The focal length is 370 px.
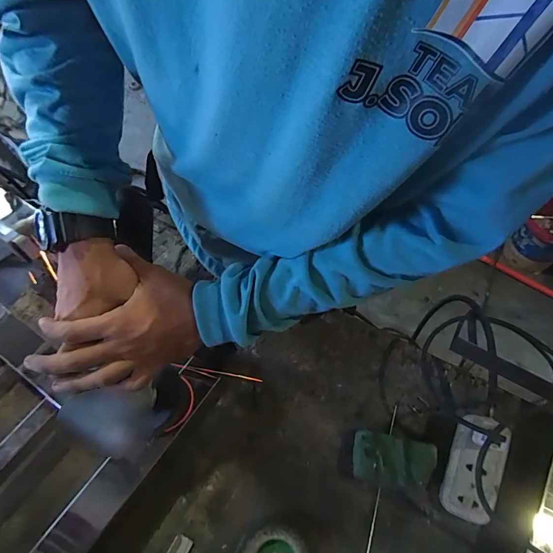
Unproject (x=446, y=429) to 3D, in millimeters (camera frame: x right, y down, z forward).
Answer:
(226, 201, 454)

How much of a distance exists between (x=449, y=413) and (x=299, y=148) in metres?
0.412

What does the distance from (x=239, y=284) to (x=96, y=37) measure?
24.9 cm

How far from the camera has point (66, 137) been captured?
34.1 cm

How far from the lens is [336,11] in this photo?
16.6 centimetres

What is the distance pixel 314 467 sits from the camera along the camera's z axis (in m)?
0.465

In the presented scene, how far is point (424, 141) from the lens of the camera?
0.661 ft

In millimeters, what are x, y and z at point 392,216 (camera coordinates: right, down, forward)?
(98, -49, 298)

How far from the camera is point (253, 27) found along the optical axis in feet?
0.612

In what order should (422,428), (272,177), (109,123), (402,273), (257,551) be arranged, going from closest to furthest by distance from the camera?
1. (272,177)
2. (402,273)
3. (109,123)
4. (257,551)
5. (422,428)

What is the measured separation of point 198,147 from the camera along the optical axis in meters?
0.297

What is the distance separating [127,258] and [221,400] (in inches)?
9.23

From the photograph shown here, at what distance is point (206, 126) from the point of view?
270 millimetres

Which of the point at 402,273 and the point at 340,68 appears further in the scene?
the point at 402,273

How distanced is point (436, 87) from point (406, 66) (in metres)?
0.019

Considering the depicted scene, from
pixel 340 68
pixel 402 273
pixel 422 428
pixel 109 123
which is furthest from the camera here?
pixel 422 428

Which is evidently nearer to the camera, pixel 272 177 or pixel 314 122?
pixel 314 122

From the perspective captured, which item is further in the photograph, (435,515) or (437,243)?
(435,515)

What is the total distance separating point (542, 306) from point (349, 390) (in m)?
1.293

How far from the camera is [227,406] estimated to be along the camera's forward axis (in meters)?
0.515

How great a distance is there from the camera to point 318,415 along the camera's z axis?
1.631ft

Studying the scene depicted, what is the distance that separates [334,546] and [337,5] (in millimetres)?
510

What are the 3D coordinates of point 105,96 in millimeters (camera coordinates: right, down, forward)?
(-157, -167, 364)
